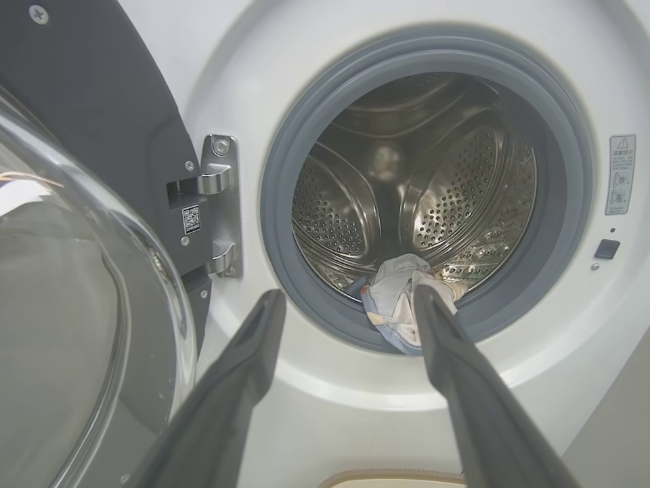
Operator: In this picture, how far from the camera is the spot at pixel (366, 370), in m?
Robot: The range from the camera to the spot at pixel (366, 370) is 0.398 m.
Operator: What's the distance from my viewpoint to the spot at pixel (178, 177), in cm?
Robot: The spot at pixel (178, 177) has a depth from the camera of 22.6 cm.
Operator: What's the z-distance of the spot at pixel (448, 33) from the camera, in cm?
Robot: The range from the camera to the spot at pixel (448, 33) is 23.3 cm.
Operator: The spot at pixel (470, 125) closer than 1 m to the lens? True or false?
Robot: True.
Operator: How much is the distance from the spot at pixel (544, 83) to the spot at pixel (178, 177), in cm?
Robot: The spot at pixel (544, 83) and the spot at pixel (178, 177) are 28.3 cm apart.
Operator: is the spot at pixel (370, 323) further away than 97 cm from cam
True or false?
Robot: False.
